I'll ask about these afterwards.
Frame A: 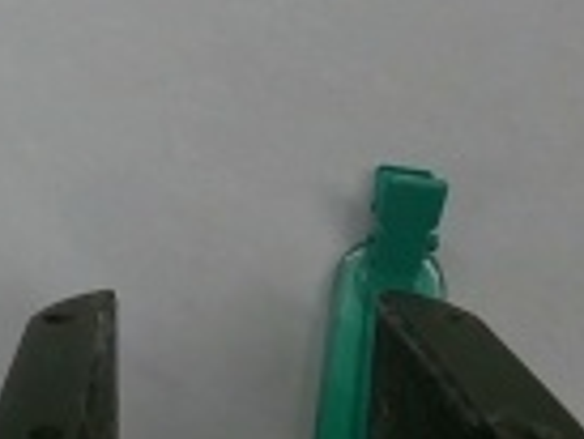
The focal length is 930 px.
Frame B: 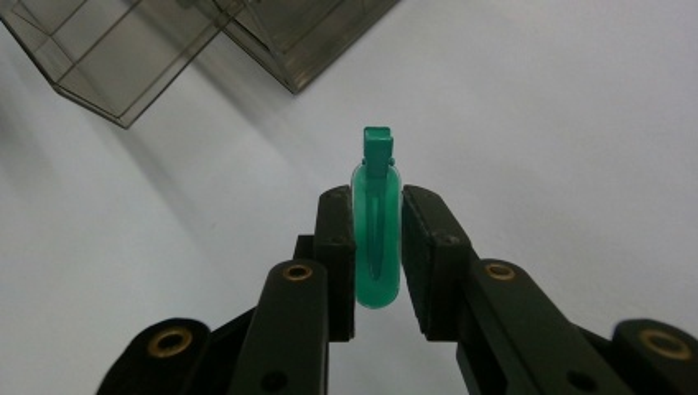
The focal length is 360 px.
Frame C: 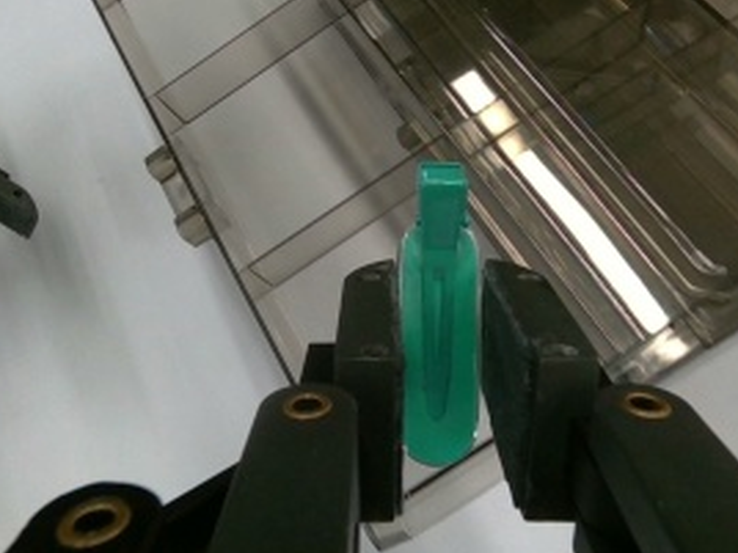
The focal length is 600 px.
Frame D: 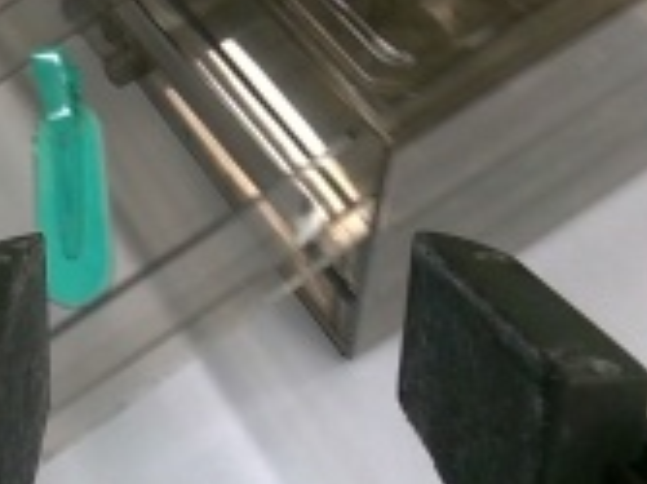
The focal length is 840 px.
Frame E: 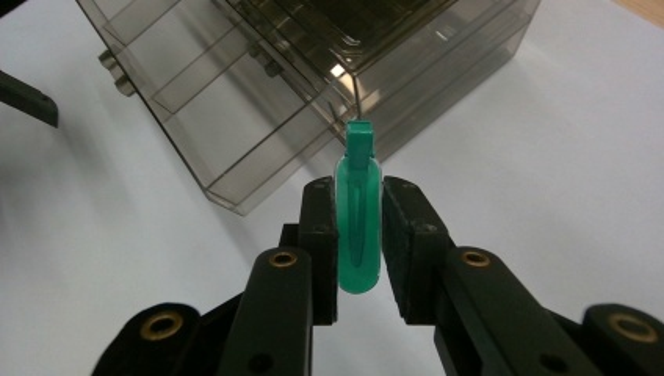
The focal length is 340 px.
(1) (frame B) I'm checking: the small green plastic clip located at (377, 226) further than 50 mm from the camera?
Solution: Yep
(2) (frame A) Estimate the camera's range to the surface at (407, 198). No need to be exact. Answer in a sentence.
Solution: I'd estimate 130 mm.
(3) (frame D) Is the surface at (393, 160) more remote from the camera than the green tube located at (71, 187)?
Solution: Nope
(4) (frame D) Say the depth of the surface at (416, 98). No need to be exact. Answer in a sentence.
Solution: The camera is 133 mm from the surface at (416, 98).
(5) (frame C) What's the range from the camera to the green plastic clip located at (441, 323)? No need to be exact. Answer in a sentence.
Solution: It's about 95 mm away.
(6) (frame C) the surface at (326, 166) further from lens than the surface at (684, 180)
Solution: Yep
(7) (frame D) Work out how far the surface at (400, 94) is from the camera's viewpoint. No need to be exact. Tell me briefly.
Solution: 134 mm.
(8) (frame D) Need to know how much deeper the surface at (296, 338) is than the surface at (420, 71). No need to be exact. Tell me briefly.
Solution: About 88 mm further away.
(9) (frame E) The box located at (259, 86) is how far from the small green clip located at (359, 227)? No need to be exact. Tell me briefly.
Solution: Somewhere around 210 mm.
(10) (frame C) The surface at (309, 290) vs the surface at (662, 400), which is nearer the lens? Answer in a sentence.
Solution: It's the surface at (662, 400).
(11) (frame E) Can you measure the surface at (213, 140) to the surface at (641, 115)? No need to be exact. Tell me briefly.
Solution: Somewhere around 287 mm.
